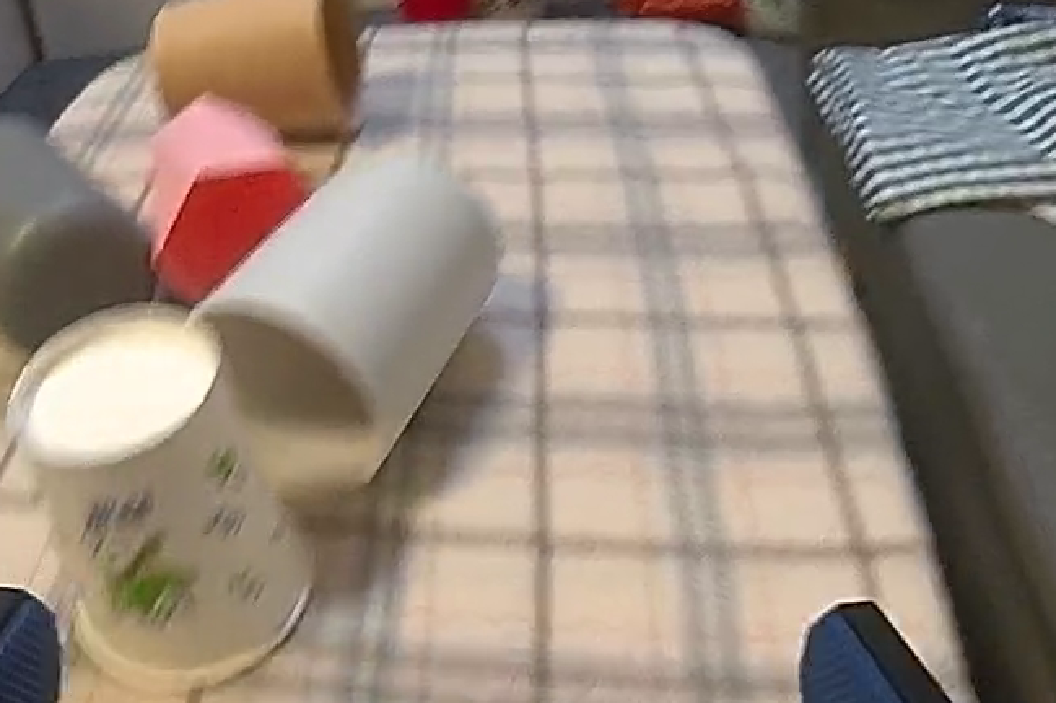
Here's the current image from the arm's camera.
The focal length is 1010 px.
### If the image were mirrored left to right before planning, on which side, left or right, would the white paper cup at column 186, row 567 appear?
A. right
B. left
A.

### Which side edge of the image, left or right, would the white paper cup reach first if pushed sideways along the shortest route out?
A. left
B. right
A.

